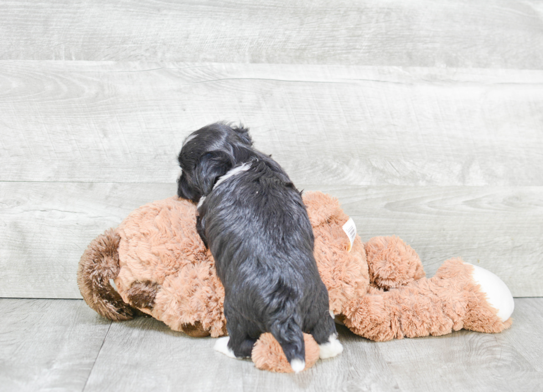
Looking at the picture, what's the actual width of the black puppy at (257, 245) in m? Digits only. 0.094
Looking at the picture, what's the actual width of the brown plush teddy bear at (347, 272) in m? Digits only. 0.181
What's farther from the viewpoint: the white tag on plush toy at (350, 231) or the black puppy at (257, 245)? white tag on plush toy
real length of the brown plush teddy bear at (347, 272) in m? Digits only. 0.449
